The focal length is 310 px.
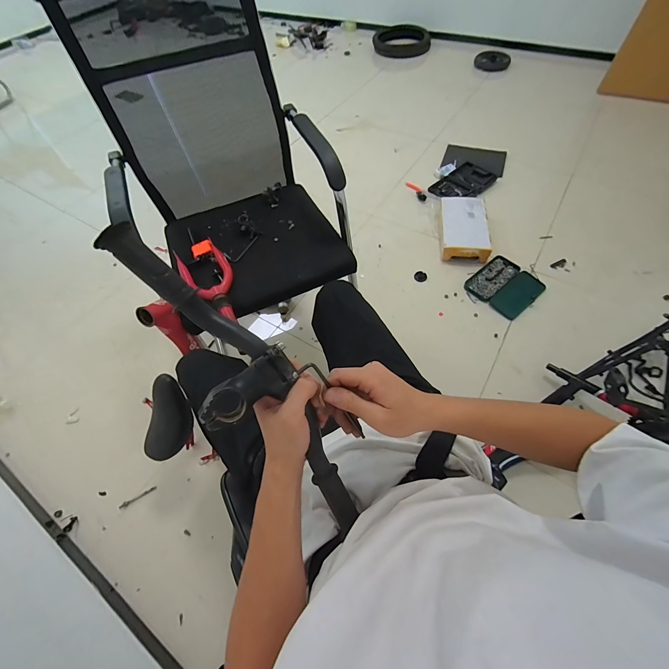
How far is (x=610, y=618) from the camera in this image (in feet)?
0.608

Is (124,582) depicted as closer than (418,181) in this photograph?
Yes

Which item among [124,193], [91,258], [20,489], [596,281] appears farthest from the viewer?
[91,258]

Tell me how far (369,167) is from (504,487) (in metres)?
1.742

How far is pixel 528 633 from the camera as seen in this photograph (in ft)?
0.621

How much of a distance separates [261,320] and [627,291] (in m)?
1.523

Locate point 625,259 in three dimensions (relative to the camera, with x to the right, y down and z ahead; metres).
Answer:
(1.235, -0.318, 1.310)

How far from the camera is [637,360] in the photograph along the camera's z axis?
1.084 m

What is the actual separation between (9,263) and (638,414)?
272.4 cm

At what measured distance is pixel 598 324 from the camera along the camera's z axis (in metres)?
1.248

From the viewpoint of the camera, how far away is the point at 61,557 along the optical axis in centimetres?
81.9

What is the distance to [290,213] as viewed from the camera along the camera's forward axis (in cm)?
94.2

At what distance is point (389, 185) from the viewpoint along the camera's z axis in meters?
1.756

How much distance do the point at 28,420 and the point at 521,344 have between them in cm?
183.3

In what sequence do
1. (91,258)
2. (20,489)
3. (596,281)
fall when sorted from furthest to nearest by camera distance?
(91,258), (596,281), (20,489)

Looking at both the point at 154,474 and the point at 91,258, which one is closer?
the point at 154,474

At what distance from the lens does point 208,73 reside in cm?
213.8

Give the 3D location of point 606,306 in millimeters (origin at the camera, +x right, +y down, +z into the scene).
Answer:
(1121, -114, 1270)

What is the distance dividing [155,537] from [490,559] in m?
1.033

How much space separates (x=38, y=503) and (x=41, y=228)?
1.554 meters

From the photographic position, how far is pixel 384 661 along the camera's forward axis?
217 mm

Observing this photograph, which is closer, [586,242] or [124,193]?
[124,193]

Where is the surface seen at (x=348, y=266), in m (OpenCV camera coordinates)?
(0.039, -0.188, 0.851)
